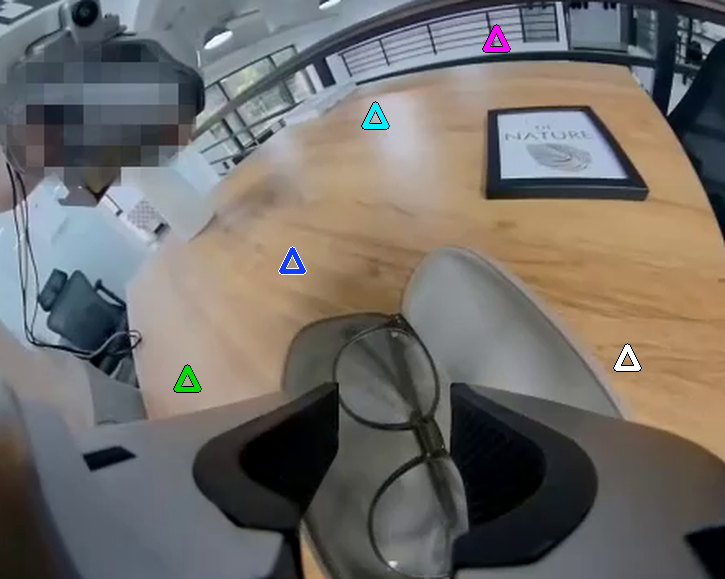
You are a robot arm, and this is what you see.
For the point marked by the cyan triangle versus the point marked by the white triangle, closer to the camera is the point marked by the white triangle.
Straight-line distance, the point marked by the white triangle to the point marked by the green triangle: 41.2 centimetres.
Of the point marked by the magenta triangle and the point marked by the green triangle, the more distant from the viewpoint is the point marked by the magenta triangle.
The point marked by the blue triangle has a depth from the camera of 30.1 centimetres.
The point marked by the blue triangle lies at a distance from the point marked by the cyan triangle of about 42.6 centimetres.
